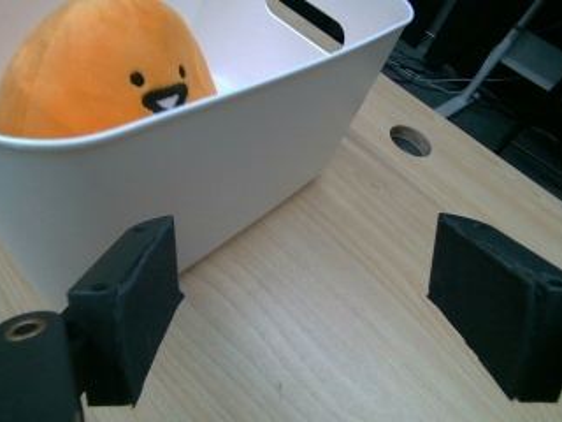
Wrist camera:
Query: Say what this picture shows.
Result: An orange plush toy sits in a white plastic bin on a wooden table, with the dark jaws of a gripper in the foreground.
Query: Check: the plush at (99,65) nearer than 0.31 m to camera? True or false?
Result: True
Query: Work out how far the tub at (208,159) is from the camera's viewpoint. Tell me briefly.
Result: I'd say 0.157 m.
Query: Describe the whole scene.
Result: A white bin holding a smiling orange soft toy stands on a light wooden tabletop that has a round hole in it. Two black gripper fingers reach in from the left and right, with nothing held between them. Beyond the table's edge there is a dark floor with some cables and a metal leg.
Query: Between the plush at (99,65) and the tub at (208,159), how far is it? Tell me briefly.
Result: Around 0.056 m, point to point.
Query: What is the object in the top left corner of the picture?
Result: It is an orange plush toy with a smiling face.
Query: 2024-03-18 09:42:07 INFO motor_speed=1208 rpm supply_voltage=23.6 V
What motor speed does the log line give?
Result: The log line gives a motor speed of 1208 rpm.
